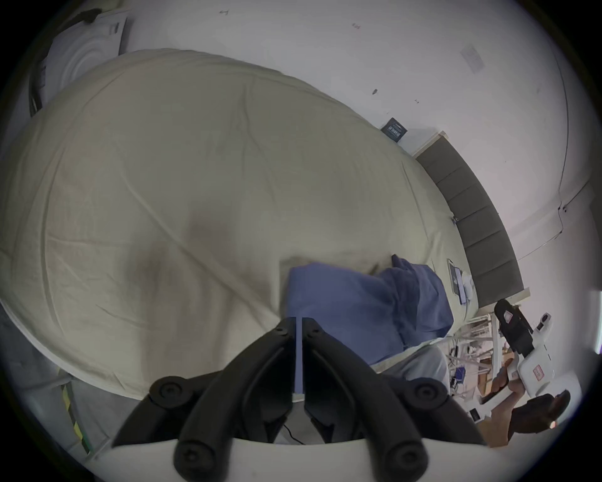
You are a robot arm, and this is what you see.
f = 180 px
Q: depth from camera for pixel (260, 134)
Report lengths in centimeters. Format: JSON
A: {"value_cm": 28.6}
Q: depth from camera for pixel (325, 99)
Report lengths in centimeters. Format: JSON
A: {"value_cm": 64.4}
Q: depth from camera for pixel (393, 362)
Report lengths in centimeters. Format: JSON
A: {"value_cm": 23.7}
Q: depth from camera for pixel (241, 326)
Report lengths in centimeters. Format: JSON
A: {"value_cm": 15.4}
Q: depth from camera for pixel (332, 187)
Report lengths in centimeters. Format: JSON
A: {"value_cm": 31.6}
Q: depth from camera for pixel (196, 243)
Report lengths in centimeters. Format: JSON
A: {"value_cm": 16.5}
